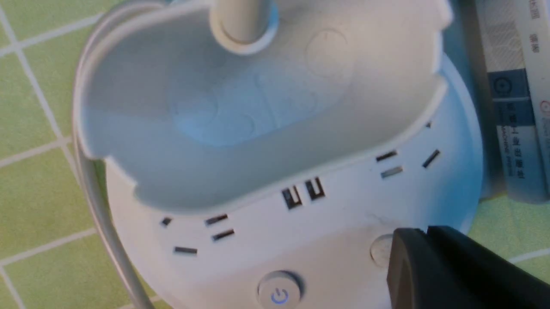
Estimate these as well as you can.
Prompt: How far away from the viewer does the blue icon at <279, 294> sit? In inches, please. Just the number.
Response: 5.6

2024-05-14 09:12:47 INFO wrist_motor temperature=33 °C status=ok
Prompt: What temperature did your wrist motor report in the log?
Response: The wrist motor reported a temperature of 33 °C.

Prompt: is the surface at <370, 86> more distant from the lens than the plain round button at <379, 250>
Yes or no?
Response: no

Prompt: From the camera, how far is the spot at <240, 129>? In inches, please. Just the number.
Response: 5.2

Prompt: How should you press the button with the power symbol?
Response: Gently, straight down on its centre

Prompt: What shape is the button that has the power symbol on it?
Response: Round

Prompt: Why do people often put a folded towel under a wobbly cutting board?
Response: A folded towel, especially a damp one, keeps the board from slipping while they chop.

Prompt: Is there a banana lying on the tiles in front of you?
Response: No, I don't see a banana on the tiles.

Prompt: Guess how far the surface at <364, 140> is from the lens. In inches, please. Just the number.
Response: 3.4

